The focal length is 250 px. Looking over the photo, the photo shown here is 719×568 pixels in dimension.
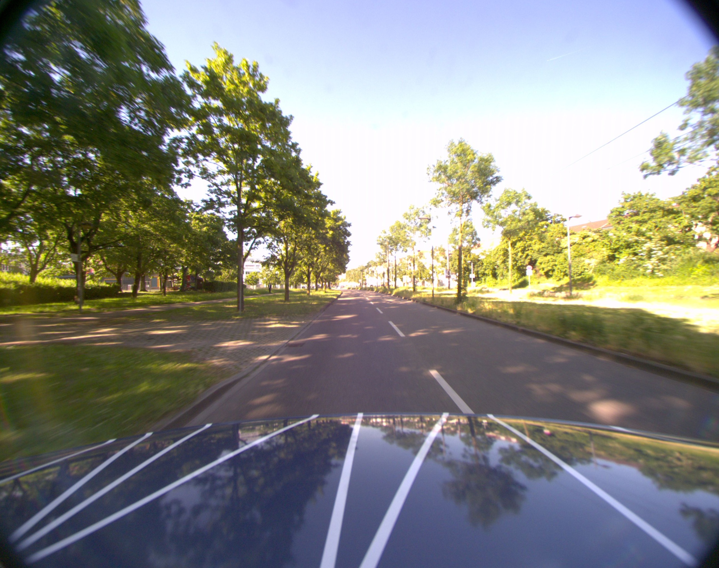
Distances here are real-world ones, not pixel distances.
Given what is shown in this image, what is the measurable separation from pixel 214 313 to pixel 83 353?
300 inches

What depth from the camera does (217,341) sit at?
765 cm

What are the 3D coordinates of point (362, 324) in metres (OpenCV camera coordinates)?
(0.06, 1.58, 10.44)

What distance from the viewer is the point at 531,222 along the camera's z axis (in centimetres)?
2200

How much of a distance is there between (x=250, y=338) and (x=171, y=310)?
9.90 metres

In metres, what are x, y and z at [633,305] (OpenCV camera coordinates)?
(13.35, 0.90, 12.39)

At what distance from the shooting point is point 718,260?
1953 cm

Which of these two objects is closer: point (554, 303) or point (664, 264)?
point (554, 303)

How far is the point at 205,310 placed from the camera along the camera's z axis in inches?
570

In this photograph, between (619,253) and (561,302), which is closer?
(561,302)

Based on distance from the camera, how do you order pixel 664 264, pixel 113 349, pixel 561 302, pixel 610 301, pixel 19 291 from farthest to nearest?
pixel 664 264, pixel 19 291, pixel 561 302, pixel 610 301, pixel 113 349

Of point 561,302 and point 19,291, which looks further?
point 19,291

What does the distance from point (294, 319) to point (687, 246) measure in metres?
35.2

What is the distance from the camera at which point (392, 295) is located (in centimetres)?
3172

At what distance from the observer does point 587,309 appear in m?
12.1

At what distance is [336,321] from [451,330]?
17.8ft

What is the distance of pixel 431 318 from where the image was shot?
11.6 m

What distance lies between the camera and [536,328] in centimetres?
728

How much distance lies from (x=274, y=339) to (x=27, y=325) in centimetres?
970

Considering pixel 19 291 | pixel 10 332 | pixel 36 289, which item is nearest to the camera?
pixel 10 332

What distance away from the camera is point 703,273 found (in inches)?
779

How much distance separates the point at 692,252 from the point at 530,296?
1421 cm

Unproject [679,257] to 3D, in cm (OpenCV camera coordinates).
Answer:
(2853, -263, 2260)
